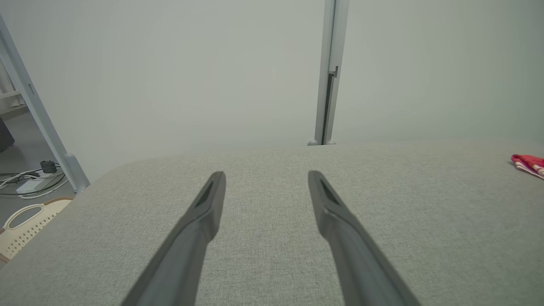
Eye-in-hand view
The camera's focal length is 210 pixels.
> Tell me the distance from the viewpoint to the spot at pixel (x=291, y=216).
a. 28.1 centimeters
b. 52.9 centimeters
a. 28.1 centimeters
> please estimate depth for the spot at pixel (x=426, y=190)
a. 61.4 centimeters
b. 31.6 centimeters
b. 31.6 centimeters
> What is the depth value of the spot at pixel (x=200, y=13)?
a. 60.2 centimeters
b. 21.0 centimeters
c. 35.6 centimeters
a. 60.2 centimeters
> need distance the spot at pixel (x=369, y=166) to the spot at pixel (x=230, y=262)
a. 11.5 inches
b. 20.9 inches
a. 11.5 inches
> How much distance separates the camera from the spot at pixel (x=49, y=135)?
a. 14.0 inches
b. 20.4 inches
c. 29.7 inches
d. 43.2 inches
c. 29.7 inches
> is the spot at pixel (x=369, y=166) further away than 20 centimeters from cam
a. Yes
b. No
a. Yes
